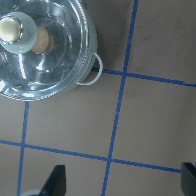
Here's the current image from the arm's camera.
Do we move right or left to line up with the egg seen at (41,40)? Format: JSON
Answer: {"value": "left"}
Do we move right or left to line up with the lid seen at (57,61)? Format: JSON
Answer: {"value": "left"}
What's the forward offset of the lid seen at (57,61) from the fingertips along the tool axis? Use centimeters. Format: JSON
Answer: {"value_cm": 26.9}
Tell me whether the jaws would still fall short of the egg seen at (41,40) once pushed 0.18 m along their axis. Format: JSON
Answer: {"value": true}
